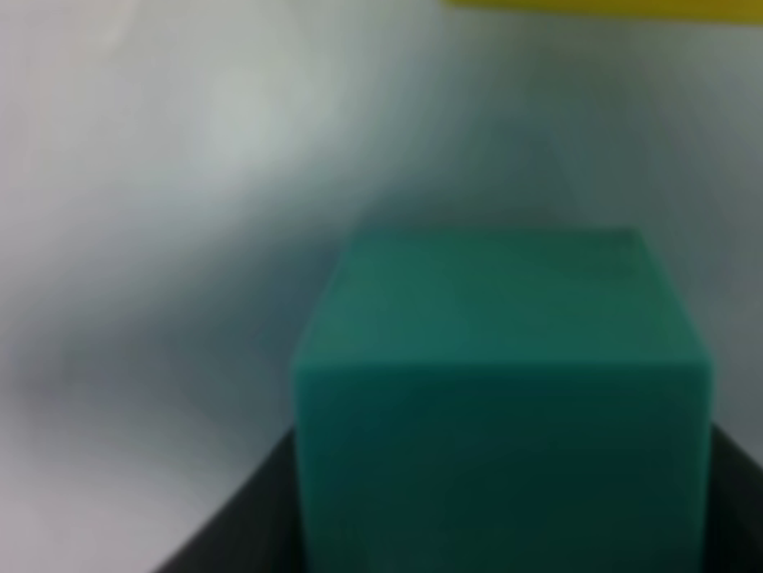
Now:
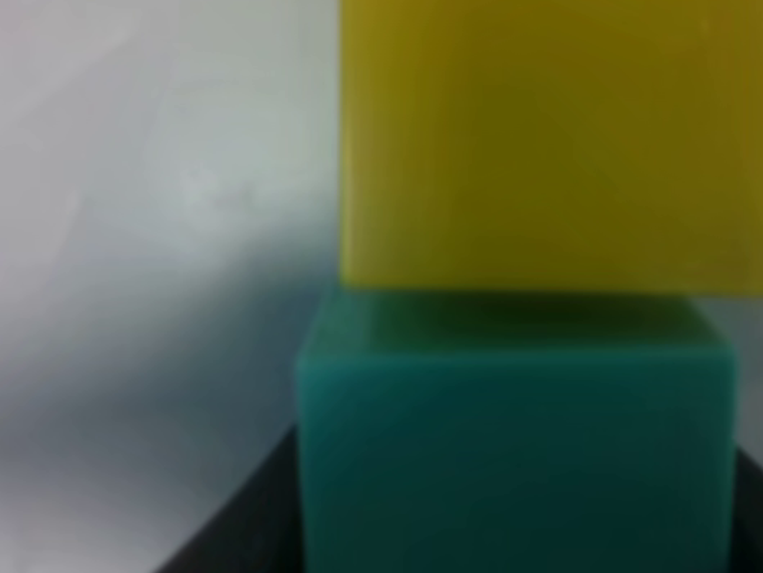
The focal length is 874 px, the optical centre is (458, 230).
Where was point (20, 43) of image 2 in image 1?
out of view
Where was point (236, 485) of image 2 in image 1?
on the gripper
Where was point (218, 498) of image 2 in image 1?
on the gripper
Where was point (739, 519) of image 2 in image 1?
on the gripper
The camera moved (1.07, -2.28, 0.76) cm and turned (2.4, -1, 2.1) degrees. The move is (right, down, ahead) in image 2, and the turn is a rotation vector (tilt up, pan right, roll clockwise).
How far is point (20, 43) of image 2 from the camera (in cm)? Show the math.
In image 1: out of view, so can't triangulate
Estimated depth ≈ 11.2 cm
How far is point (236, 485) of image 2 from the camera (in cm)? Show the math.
In image 1: it moves with the camera, so can't triangulate
Estimated depth ≈ 11.5 cm
